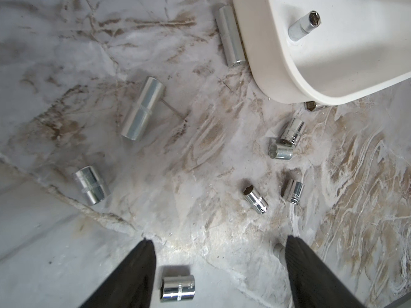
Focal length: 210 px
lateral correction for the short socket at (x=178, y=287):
left: 3 cm
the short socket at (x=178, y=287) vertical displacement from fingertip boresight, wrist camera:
down: 9 cm
